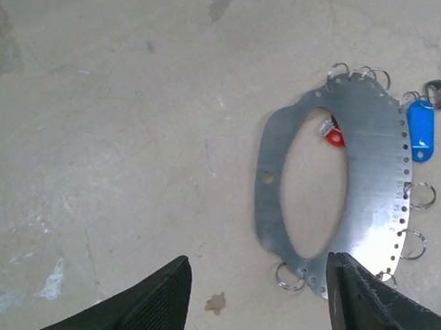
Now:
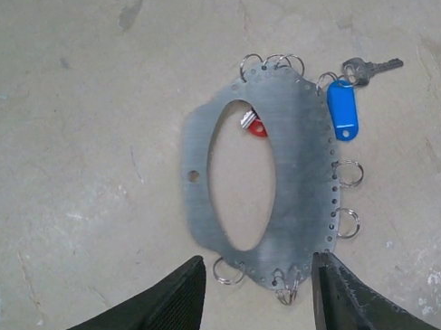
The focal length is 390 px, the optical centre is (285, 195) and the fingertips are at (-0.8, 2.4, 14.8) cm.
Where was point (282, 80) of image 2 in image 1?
[365, 92]
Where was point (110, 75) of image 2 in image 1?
[193, 64]
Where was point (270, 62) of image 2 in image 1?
[356, 73]
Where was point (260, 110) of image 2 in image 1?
[340, 120]
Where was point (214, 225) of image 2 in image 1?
[280, 229]
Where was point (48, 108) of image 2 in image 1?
[129, 90]
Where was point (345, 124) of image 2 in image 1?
[421, 145]
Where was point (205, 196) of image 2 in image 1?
[275, 199]
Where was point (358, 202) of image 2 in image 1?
[424, 224]
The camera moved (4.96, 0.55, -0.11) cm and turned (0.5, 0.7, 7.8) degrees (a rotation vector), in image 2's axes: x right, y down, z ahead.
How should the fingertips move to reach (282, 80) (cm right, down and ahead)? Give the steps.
Match in image 1: (365, 92)
Lens distortion: small
With the camera's turn undone = (365, 92) rotated by (-0.5, -0.7, -7.8) degrees = (345, 86)
Parallax in x = 345 - 282 = 63 px
Pixels from centre = 345 - 285 = 60 px
Depth = (focal length × move right - pixels from centre × move ahead) / parallax = (390 × 4.96 - 60 × (-0.11)) / 63 = (1934.4 - (-6.6)) / 63 = 1941 / 63 = 30.8 cm
Right of the camera = (x - centre x) × depth / focal length = (282 - 285) × 30.8 / 390 = -0.2 cm
Down from the camera = (y - centre y) × depth / focal length = (80 - 195) × 30.8 / 390 = -9.1 cm
Offset = (right, down, depth) - fingertips = (-0.2, -9.1, 30.8) - (-0.8, 2.4, 14.8) = (0.6, -11.5, 16.0) cm
Between the fingers? no
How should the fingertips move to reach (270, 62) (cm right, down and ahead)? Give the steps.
Match in image 1: (356, 73)
Lens distortion: small
With the camera's turn undone = (356, 73) rotated by (-0.5, -0.7, -7.8) degrees = (334, 69)
Parallax in x = 334 - 270 = 64 px
Pixels from centre = 334 - 285 = 49 px
Depth = (focal length × move right - pixels from centre × move ahead) / parallax = (390 × 4.96 - 49 × (-0.11)) / 64 = (1934.4 - (-5.39)) / 64 = 1939.79 / 64 = 30.3 cm
Right of the camera = (x - centre x) × depth / focal length = (270 - 285) × 30.3 / 390 = -1.2 cm
Down from the camera = (y - centre y) × depth / focal length = (62 - 195) × 30.3 / 390 = -10.3 cm
Offset = (right, down, depth) - fingertips = (-1.2, -10.3, 30.3) - (-0.8, 2.4, 14.8) = (-0.4, -12.7, 15.5) cm
Between the fingers? no
